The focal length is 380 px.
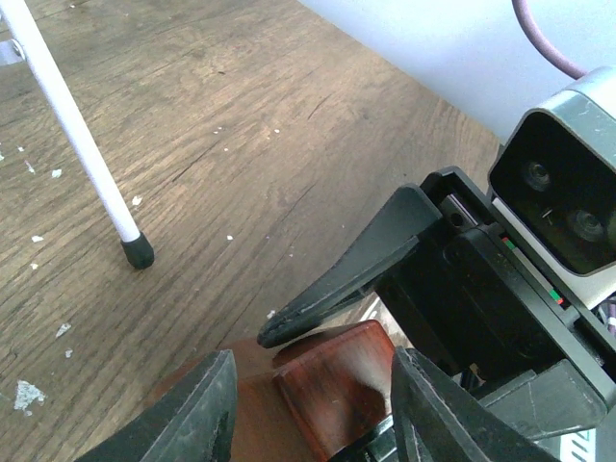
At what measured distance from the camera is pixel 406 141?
1.667ft

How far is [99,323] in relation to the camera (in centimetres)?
26.5

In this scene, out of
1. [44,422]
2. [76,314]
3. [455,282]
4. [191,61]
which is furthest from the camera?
[191,61]

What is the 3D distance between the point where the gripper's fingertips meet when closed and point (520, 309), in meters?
0.08

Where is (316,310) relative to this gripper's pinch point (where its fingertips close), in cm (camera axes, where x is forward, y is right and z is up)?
(3.3, 0.1, 0.9)

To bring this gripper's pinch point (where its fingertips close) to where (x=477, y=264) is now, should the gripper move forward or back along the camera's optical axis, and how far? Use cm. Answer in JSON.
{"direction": "forward", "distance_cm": 4.3}

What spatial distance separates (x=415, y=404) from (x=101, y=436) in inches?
9.38

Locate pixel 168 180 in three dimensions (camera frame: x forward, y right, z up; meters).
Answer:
(0.346, -0.132, 0.050)

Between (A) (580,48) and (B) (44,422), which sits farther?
(A) (580,48)

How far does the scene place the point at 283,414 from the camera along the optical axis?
99 millimetres

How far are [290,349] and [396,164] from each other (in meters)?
0.39

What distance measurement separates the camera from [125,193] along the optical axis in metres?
0.32

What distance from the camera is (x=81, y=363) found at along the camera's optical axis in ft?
0.82

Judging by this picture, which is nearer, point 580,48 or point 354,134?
point 354,134

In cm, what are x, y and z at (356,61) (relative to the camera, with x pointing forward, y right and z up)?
(57.0, 6.8, 26.3)

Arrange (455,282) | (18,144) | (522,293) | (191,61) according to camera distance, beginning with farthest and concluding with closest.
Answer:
1. (191,61)
2. (18,144)
3. (455,282)
4. (522,293)

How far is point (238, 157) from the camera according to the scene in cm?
39.0

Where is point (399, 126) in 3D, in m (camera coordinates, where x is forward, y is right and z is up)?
(0.520, 0.122, 0.149)

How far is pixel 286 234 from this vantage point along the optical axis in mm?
361

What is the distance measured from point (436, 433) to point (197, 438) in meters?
0.04

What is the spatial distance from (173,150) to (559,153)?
34.2 centimetres

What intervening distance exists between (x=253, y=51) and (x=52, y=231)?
0.34m

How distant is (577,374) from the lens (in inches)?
4.59

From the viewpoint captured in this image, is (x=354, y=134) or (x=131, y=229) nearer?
(x=131, y=229)

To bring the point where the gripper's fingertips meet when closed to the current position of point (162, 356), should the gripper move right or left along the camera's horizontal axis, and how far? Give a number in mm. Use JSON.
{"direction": "left", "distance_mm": 108}

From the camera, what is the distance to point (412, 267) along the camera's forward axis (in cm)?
17.2

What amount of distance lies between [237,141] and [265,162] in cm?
3.8
